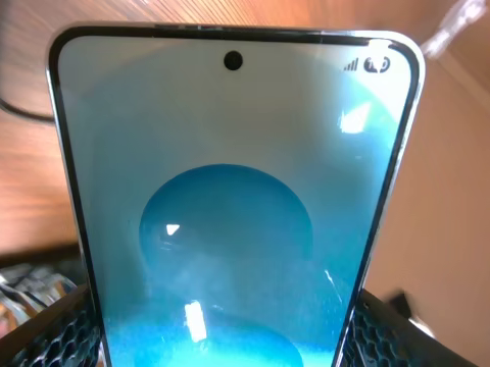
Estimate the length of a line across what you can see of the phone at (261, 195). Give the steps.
Physical size ≈ 6.8 cm
Edge pixels: (71, 195), (388, 195)
Size in pixels = 388 - 71 = 317 px
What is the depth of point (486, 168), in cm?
74.2
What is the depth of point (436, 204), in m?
0.78
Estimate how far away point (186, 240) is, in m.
0.08
